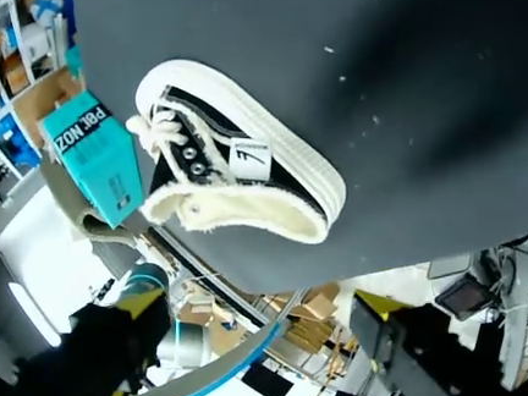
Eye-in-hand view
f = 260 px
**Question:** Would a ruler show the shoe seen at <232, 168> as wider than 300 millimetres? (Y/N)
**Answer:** N

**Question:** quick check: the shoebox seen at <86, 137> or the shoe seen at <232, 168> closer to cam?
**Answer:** the shoe

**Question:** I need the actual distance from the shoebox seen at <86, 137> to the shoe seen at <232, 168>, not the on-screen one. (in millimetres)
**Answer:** ~441 millimetres

